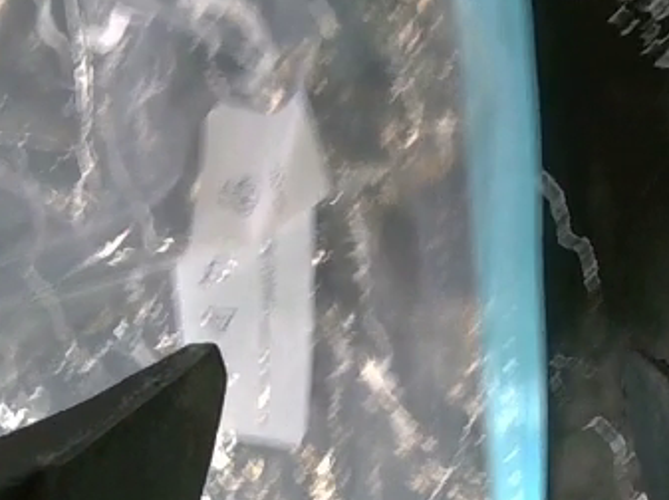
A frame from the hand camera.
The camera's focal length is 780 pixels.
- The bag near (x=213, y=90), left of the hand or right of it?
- Left.
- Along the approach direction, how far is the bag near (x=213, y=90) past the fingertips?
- 3.4 inches ahead.
